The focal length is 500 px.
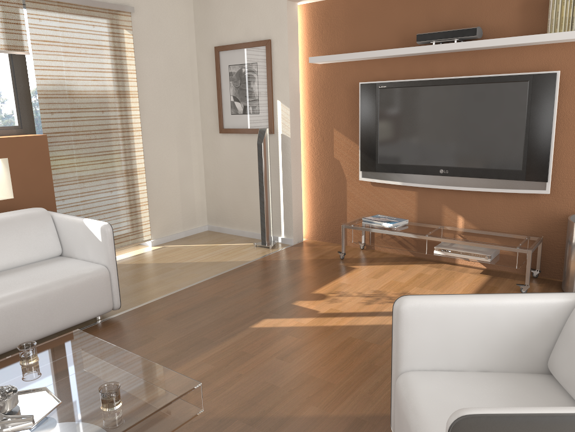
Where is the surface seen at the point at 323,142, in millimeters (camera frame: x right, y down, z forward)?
(350, -725, 4891)

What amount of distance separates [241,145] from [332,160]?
100 cm

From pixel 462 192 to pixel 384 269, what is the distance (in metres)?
0.92

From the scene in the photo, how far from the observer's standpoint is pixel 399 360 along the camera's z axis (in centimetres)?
190

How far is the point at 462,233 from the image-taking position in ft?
13.0

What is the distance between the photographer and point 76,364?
217cm

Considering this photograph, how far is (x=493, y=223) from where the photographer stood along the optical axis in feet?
13.3

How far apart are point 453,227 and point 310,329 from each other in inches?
68.2

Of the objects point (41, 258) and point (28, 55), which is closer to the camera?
point (41, 258)

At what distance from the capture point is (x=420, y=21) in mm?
4103

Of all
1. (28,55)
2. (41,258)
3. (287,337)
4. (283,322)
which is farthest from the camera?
(28,55)

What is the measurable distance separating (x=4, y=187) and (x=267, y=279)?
87.4 inches

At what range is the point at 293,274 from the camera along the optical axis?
4155 millimetres

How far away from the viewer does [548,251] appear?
12.6 ft

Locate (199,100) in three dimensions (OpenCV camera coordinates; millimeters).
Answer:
(-962, -1263, 5450)

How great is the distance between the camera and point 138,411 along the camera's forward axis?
1818mm

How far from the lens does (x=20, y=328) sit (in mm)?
2839

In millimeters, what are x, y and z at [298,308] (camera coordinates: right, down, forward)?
(76, 640, 3452)

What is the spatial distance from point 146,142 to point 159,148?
16cm

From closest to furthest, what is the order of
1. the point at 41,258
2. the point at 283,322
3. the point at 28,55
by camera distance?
the point at 283,322, the point at 41,258, the point at 28,55

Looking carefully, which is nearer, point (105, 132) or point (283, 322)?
point (283, 322)

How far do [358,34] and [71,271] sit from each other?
3.10 meters
